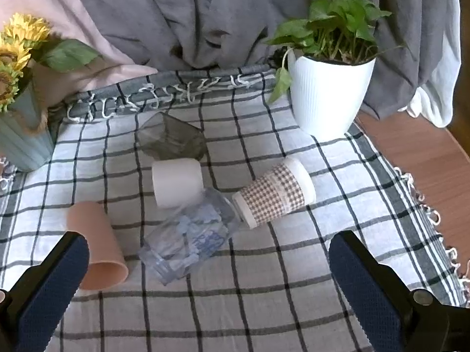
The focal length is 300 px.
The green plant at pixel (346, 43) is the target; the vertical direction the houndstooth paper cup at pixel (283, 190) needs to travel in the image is up.
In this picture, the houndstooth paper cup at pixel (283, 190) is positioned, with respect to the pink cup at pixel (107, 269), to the right.
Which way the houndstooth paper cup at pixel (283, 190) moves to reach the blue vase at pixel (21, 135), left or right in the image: left.
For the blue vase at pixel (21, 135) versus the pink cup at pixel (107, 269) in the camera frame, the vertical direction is up.
